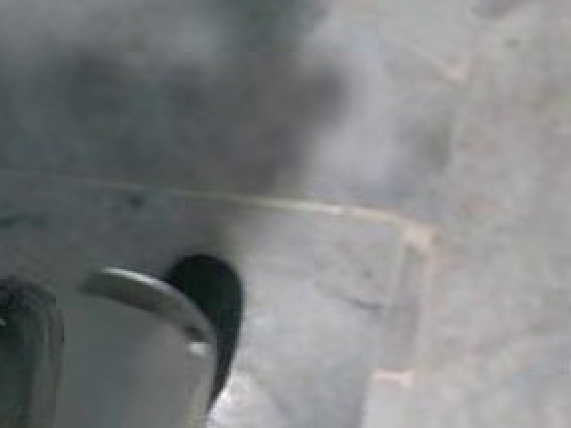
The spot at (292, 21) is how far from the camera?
637 millimetres.
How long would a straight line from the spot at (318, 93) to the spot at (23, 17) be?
231 millimetres.
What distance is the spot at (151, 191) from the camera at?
632 millimetres.
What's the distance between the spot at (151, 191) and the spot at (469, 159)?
249 millimetres.
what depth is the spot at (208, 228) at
636 millimetres.
